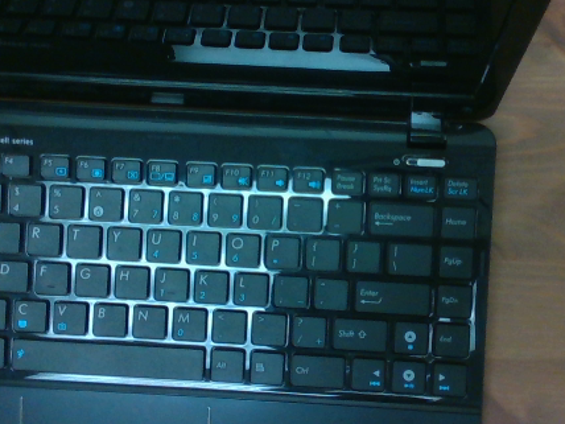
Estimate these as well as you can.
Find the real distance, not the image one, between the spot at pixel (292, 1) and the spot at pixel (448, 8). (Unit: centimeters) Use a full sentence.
The spot at pixel (292, 1) and the spot at pixel (448, 8) are 6.2cm apart.
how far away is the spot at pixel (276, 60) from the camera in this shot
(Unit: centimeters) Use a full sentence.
The scene depth at the spot at pixel (276, 60) is 32.1cm.
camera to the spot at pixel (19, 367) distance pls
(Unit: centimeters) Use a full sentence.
In this image, the depth of the spot at pixel (19, 367) is roughly 31.5cm.
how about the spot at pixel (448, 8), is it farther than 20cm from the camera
Yes.
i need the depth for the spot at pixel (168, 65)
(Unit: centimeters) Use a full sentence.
The camera is separated from the spot at pixel (168, 65) by 32.2cm.
